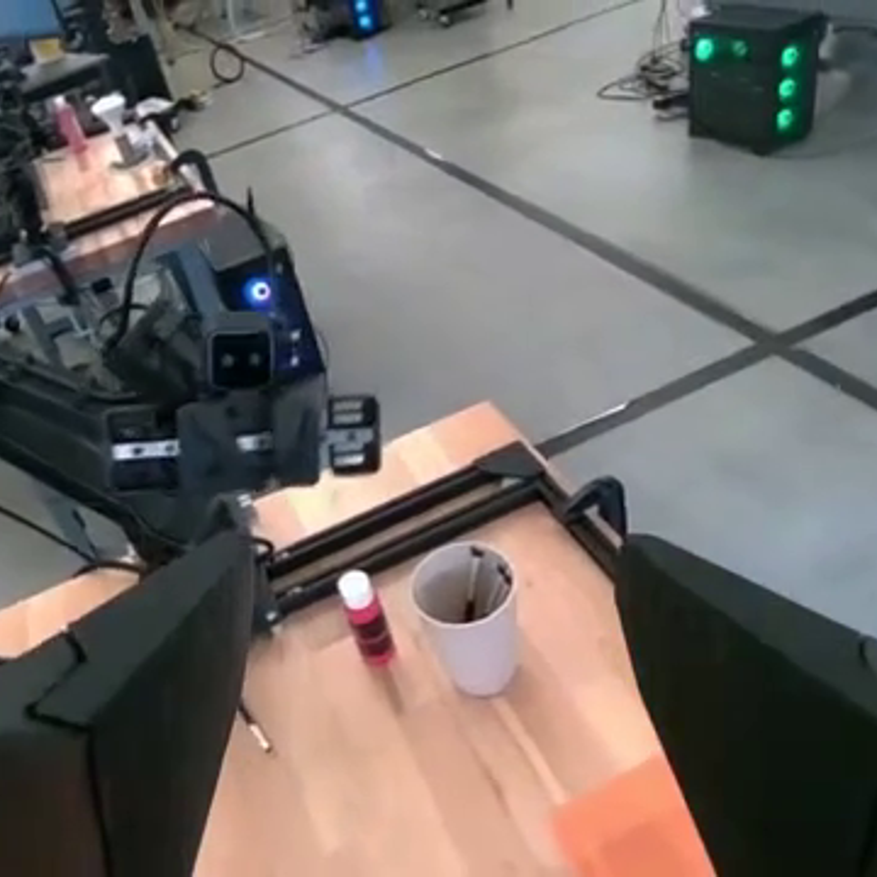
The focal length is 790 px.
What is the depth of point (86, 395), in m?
0.66
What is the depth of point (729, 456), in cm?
199.0
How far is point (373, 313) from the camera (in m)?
2.97
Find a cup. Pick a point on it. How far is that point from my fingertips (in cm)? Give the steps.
Where the fingertips would meet: pixel (445, 567), depth: about 10.9 cm
Cup: pixel (461, 581), depth: about 66.9 cm
Forward = object depth - fingertip depth = 66.9 - 10.9 = 56.0 cm
Right of the fingertips: about 6.8 cm
Down from the fingertips: about 10.7 cm
Distance = sqrt(forward^2 + right^2 + down^2) = sqrt(56.0^2 + 6.8^2 + 10.7^2) = 57.4 cm
